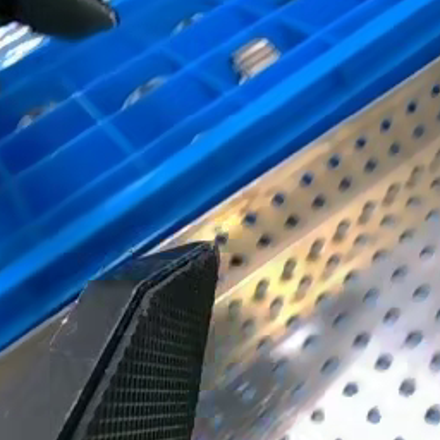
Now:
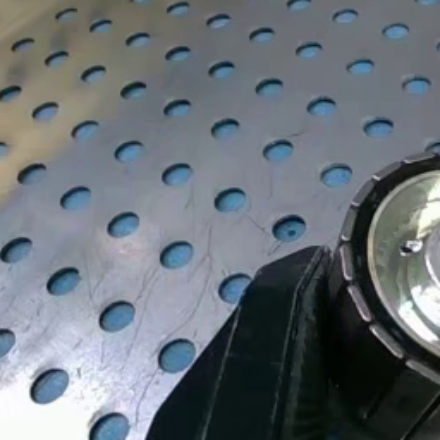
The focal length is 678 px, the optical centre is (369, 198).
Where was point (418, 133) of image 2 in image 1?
out of view
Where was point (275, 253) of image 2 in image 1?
out of view
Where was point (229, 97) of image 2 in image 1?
out of view
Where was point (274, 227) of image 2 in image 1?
out of view
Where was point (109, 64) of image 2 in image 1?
out of view
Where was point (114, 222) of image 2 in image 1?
out of view
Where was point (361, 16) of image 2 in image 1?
out of view
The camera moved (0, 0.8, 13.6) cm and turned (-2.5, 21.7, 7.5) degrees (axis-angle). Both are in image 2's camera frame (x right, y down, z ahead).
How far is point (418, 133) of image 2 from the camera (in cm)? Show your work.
Match in image 1: out of view, so can't triangulate
Estimated depth ≈ 13.7 cm
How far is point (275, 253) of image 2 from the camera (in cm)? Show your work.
Match in image 1: out of view, so can't triangulate
Estimated depth ≈ 12.0 cm
